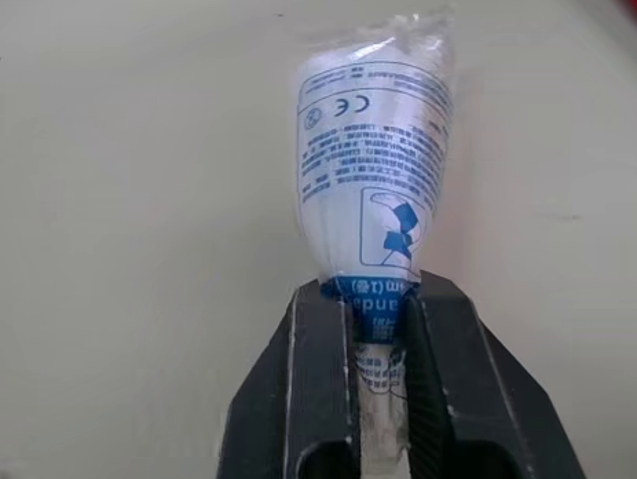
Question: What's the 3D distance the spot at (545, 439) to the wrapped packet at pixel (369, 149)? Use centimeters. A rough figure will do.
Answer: 5cm.

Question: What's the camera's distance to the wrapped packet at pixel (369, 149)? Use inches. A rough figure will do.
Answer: 4in.

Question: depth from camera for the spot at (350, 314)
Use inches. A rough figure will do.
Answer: 3in.

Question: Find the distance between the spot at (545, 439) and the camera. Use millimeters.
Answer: 60mm.

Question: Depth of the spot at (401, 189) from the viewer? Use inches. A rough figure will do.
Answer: 4in.

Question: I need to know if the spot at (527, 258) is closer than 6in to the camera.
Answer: Yes.

